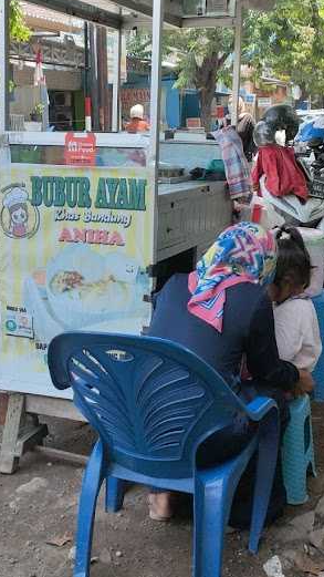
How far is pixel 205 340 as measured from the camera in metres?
2.73

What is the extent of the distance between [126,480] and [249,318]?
74 cm

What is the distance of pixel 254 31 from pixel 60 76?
819 cm

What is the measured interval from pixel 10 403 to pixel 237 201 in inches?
77.9

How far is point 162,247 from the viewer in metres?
3.52

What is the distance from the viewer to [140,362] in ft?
7.79

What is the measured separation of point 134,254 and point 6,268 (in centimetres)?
67

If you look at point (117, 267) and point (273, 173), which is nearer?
point (117, 267)

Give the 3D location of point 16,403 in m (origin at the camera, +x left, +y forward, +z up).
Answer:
(0.71, 3.60, -0.55)

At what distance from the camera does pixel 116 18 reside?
516 centimetres

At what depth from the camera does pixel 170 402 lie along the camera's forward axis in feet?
8.04

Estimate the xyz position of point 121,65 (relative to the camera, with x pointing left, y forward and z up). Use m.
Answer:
(0.30, 5.41, 1.64)

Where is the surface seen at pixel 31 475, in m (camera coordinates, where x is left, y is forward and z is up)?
(0.63, 3.60, -0.89)

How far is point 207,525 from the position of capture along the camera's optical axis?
8.41 ft

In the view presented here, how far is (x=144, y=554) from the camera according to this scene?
9.85 ft

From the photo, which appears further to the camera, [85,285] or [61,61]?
[61,61]

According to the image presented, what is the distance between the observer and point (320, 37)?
2470cm

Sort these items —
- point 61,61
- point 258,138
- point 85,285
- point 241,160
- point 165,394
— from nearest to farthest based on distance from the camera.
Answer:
point 165,394
point 85,285
point 241,160
point 258,138
point 61,61

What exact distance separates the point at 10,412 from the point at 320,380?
6.11 feet

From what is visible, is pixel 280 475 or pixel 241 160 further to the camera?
pixel 241 160

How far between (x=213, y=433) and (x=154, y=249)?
108 centimetres

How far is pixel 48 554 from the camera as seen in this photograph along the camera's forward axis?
2.98m

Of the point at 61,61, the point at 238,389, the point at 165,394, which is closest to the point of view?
the point at 165,394
